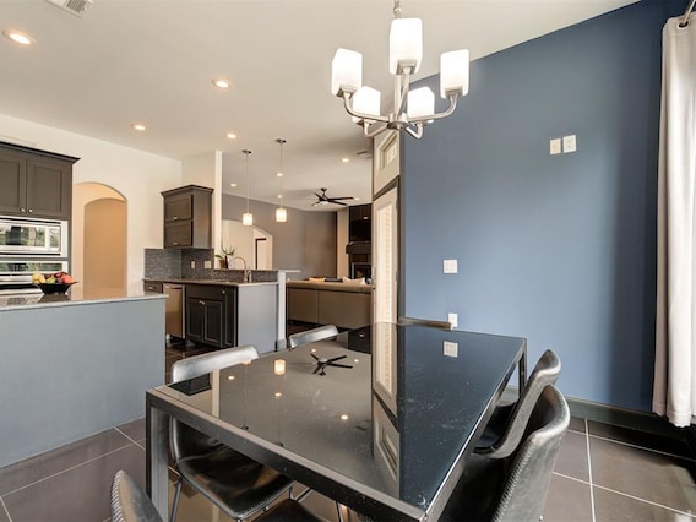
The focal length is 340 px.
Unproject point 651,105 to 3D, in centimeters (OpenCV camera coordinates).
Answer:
(199, -102, 226)

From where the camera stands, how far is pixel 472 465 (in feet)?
3.84

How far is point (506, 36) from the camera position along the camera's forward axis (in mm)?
2639

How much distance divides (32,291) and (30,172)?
138 cm

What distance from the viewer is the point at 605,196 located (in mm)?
2402

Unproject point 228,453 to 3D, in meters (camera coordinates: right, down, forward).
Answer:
(-0.44, 0.71, 1.25)

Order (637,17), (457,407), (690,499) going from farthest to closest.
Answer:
1. (637,17)
2. (690,499)
3. (457,407)

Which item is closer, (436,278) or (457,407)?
(457,407)

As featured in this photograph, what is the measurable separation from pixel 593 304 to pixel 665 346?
456 millimetres

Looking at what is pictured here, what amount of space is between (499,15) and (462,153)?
3.25 feet

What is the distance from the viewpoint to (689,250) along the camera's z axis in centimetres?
197

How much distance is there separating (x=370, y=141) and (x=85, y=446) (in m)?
4.41

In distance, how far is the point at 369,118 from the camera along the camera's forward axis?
1.76 meters

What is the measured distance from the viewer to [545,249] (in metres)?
2.62

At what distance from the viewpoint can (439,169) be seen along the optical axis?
3139 millimetres

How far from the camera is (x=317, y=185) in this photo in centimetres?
769

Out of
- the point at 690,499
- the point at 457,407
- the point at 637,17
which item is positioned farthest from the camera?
the point at 637,17

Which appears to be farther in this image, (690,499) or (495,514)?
(690,499)

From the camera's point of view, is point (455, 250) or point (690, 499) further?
point (455, 250)

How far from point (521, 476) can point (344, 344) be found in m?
1.13

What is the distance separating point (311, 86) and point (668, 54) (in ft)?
8.68

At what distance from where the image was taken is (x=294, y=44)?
2.69m

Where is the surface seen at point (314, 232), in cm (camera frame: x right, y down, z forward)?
(-106, -91, 1077)
